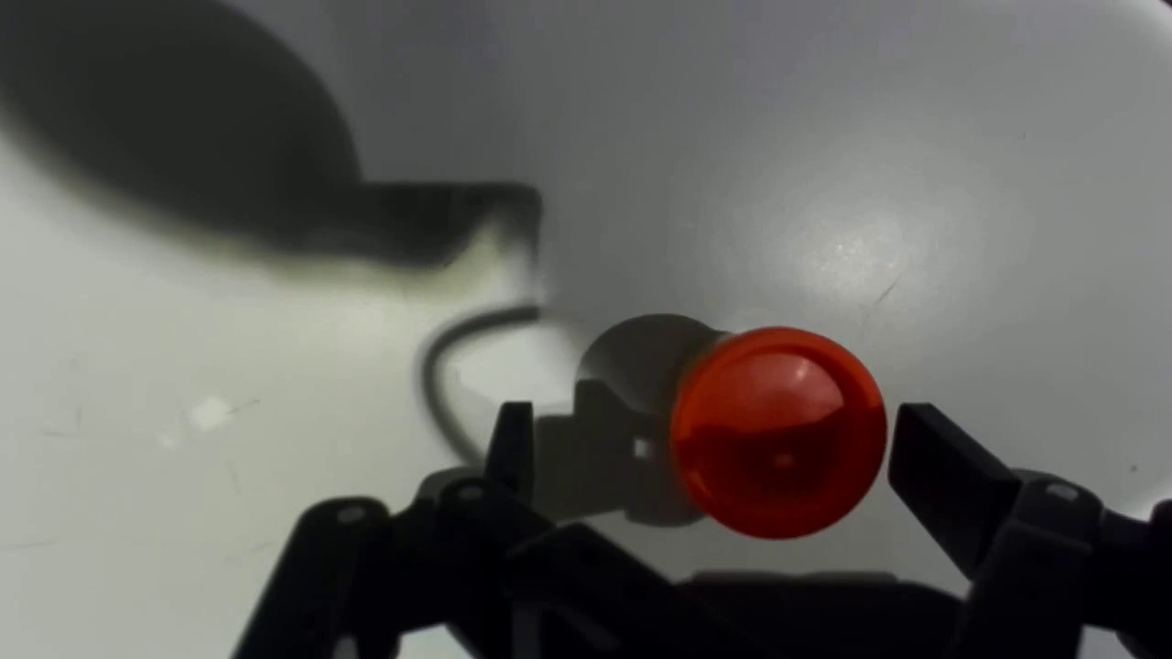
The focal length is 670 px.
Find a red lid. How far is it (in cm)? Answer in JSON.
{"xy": [779, 419], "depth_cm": 16.5}
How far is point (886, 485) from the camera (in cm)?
21.8
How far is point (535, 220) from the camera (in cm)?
20.6
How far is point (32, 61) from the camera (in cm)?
19.9
